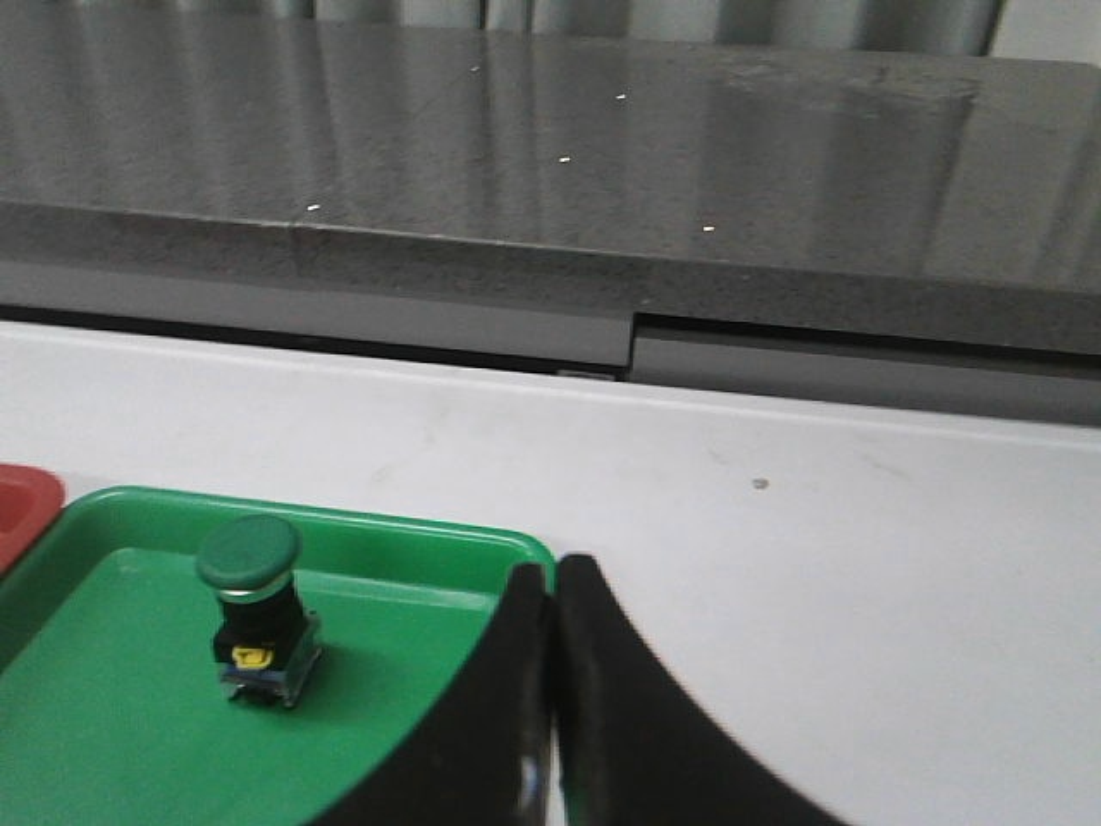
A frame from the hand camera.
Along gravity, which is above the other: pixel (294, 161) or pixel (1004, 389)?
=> Pixel (294, 161).
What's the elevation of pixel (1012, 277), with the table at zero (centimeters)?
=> 10 centimeters.
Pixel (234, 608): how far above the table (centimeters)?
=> 6 centimeters.
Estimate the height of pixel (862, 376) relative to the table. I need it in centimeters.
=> 2 centimeters.
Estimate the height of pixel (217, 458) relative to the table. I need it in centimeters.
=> 0 centimeters.
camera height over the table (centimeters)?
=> 31 centimeters.
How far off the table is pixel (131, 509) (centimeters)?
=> 2 centimeters.
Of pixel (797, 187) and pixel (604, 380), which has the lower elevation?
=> Pixel (604, 380).
